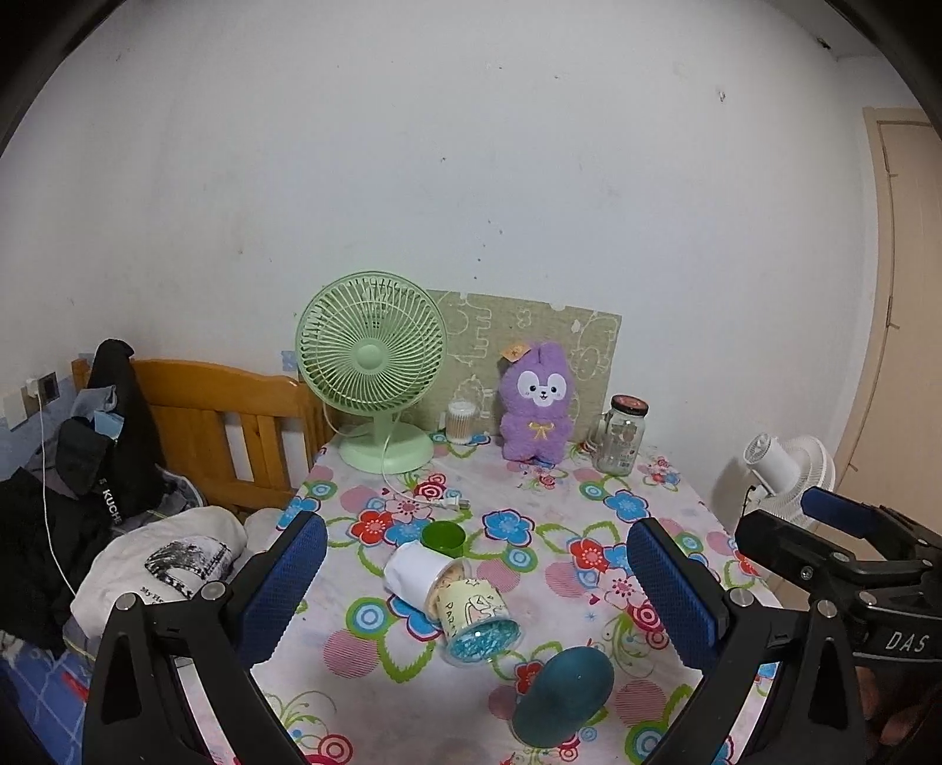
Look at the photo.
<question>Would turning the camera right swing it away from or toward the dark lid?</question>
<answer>toward</answer>
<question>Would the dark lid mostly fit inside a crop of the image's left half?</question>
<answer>no</answer>
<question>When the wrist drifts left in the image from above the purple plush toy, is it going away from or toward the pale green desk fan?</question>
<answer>toward</answer>
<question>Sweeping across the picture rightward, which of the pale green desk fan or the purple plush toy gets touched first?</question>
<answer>the pale green desk fan</answer>
